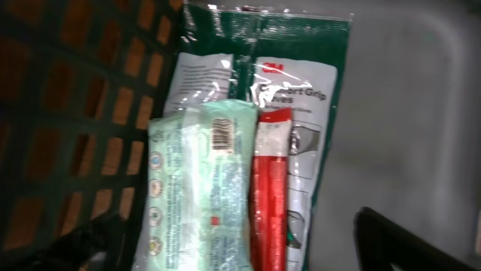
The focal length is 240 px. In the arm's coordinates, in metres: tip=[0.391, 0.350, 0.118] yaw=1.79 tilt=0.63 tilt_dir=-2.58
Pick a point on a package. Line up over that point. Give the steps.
Package: at (267, 202)
Spot straight below the gripper: (264, 200)
Offset right in the image ≈ 0.003 m
Offset up in the image ≈ -0.002 m
Image right, in the arm's axes = (cos(yaw), sin(yaw)) = (cos(1.79), sin(1.79)) = (-0.217, 0.976)
Image up, in the arm's axes = (-sin(yaw), cos(yaw)) = (-0.976, -0.217)
Move = offset right · image right + offset up · image up = 0.003 · (-0.217, 0.976) + (-0.002) · (-0.976, -0.217) = (0.001, 0.003) m
New position = tip + move = (0.391, 0.350) + (0.001, 0.003) = (0.392, 0.353) m
Length of the move = √(0.001² + 0.003²) = 0.003 m
Lined up before the move (within 0.02 m)? 0.003 < 0.02, so yes
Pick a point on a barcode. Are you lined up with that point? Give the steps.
Barcode: at (222, 124)
Spot straight below the gripper: (264, 200)
Offset right in the image ≈ -0.027 m
Offset up in the image ≈ 0.050 m
Image right, in the arm's axes = (cos(yaw), sin(yaw)) = (cos(1.79), sin(1.79)) = (-0.217, 0.976)
Image up, in the arm's axes = (-sin(yaw), cos(yaw)) = (-0.976, -0.217)
Move = offset right · image right + offset up · image up = -0.027 · (-0.217, 0.976) + 0.050 · (-0.976, -0.217) = (-0.043, -0.037) m
New position = tip + move = (0.391, 0.350) + (-0.043, -0.037) = (0.348, 0.313) m
Length of the move = √((-0.043)² + (-0.037)²) = 0.057 m
Lined up (within 0.02 m)? 0.057 ≥ 0.02, so no
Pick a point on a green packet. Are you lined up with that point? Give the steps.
Green packet: at (194, 239)
Spot straight below the gripper: (264, 200)
Offset right in the image ≈ -0.045 m
Offset up in the image ≈ -0.026 m
Image right, in the arm's axes = (cos(yaw), sin(yaw)) = (cos(1.79), sin(1.79)) = (-0.217, 0.976)
Image up, in the arm's axes = (-sin(yaw), cos(yaw)) = (-0.976, -0.217)
Move = offset right · image right + offset up · image up = -0.045 · (-0.217, 0.976) + (-0.026) · (-0.976, -0.217) = (0.035, -0.038) m
New position = tip + move = (0.391, 0.350) + (0.035, -0.038) = (0.426, 0.312) m
Length of the move = √(0.035² + (-0.038)²) = 0.052 m
Lined up (within 0.02 m)? 0.052 ≥ 0.02, so no
